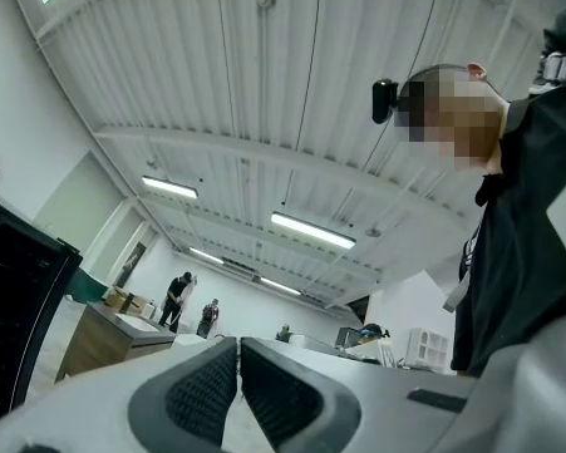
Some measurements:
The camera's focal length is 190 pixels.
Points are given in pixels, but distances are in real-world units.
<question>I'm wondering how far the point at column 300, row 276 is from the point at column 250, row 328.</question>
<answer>185.9 cm</answer>
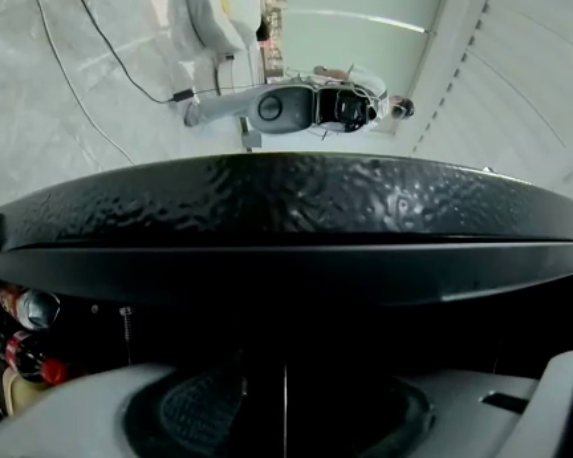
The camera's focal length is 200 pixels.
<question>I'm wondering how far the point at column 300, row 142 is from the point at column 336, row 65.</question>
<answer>127.3 cm</answer>
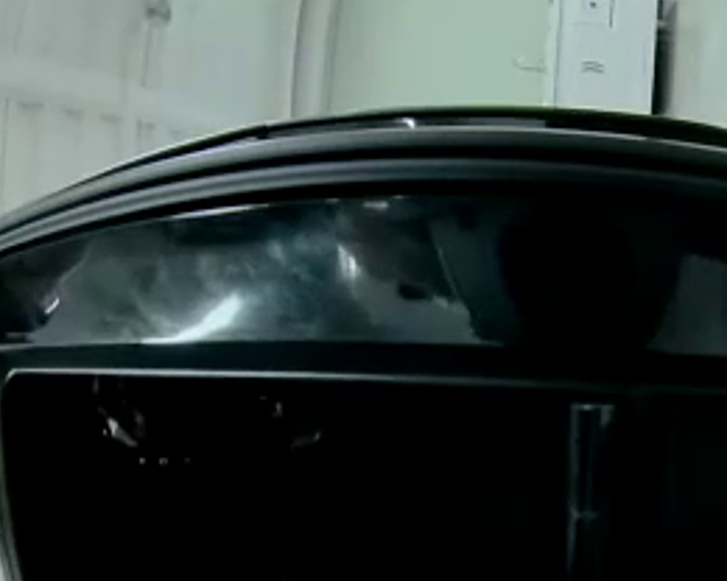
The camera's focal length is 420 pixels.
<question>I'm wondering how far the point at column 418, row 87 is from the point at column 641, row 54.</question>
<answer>154.8 cm</answer>
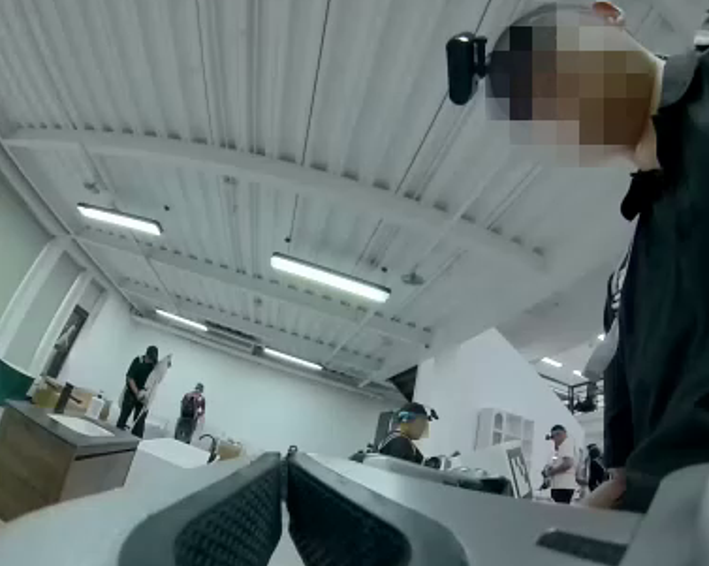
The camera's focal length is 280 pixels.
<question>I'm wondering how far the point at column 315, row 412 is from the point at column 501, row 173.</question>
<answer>457.1 cm</answer>
